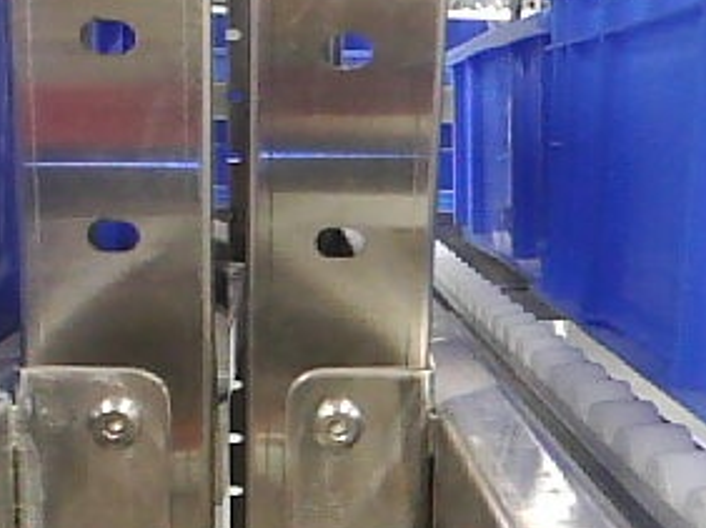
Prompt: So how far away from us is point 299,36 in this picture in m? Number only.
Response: 0.288

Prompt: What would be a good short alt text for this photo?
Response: Metal uprights beside blue plastic bins

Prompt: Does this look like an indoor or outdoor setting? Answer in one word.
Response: Indoor

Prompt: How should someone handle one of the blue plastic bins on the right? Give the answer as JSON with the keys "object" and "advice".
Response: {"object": "blue plastic bin", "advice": "Grip it firmly with both hands, keep it level, and slide it along gently so it doesn't tip."}

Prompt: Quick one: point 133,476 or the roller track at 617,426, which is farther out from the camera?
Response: roller track at 617,426

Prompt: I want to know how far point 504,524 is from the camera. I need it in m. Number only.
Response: 0.247

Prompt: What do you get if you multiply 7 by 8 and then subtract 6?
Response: It comes to 50

